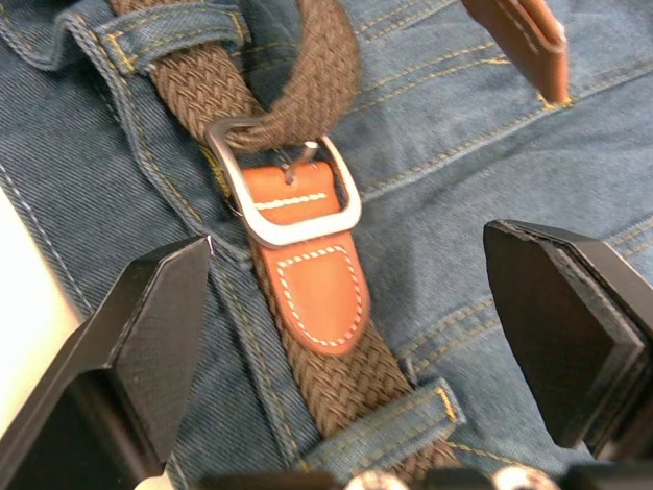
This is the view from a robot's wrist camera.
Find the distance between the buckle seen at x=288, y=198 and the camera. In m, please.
0.118 meters
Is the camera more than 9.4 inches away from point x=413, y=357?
no
